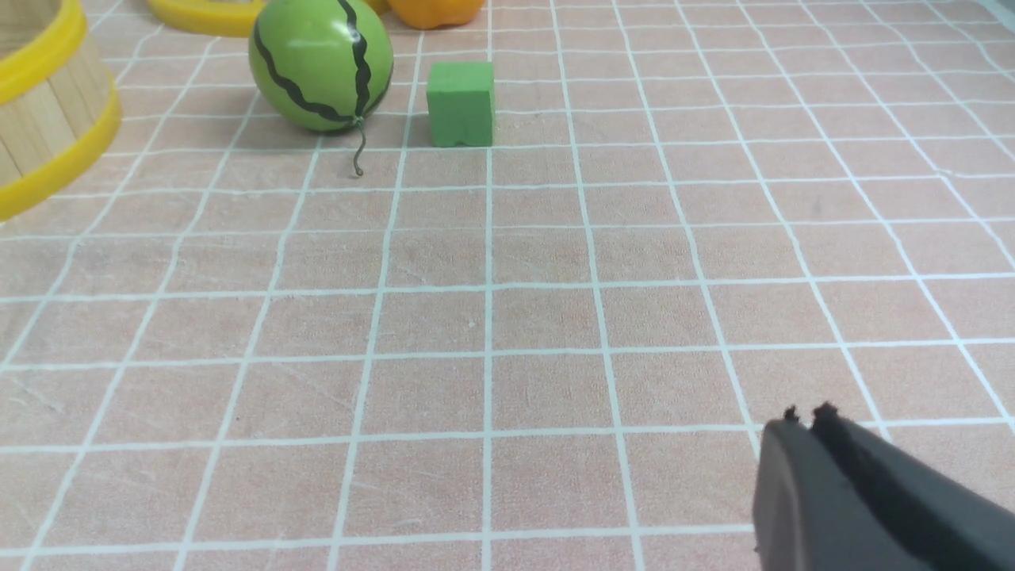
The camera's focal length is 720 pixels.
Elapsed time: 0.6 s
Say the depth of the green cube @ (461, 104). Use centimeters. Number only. 39.7
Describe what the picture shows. A pinkish-brown surface with a pale grid has a few colourful objects near its far left side, including a round striped green one and a small green block, with a dark gripper part at the lower right.
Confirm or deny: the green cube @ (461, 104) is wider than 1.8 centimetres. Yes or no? Yes.
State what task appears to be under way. It isn't clear, as the gripper isn't visibly holding anything, but it may be about to handle the objects on the tabletop.
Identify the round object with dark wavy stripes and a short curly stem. It looks like a toy watermelon.
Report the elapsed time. 0.6 s
